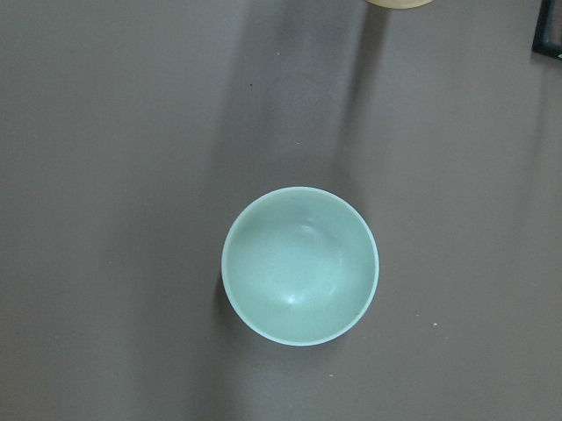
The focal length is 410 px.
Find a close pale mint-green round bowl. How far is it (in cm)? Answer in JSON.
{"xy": [301, 256], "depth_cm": 40.1}
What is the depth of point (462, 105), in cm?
42.8
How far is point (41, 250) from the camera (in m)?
0.393
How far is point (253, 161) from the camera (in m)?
0.412
